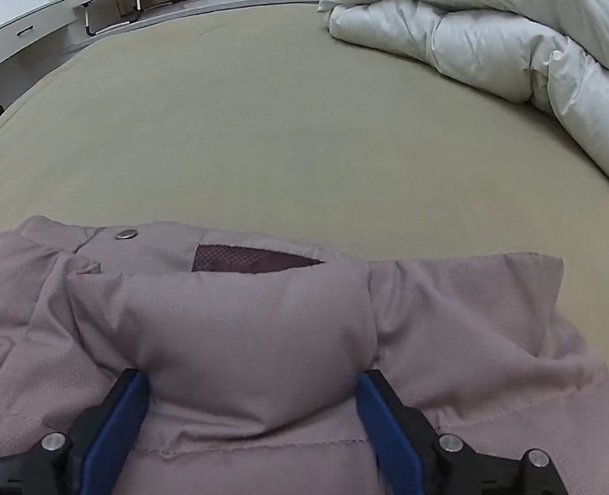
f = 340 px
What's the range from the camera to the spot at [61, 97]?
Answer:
540 millimetres
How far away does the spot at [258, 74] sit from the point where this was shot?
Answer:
464 millimetres
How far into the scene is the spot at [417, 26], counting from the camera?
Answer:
462 millimetres
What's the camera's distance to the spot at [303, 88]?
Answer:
416 millimetres
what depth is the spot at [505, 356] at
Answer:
118 millimetres
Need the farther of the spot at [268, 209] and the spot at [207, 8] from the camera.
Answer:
the spot at [207, 8]
